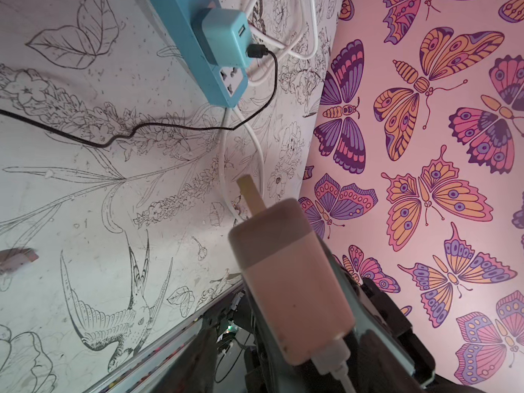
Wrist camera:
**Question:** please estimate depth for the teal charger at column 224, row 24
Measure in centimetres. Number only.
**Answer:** 21.7

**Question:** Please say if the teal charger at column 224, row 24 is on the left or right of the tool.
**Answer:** left

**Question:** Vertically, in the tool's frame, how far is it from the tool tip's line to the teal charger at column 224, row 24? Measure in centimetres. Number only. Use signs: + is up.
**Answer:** 11.4

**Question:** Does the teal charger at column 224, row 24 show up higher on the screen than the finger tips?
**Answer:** yes

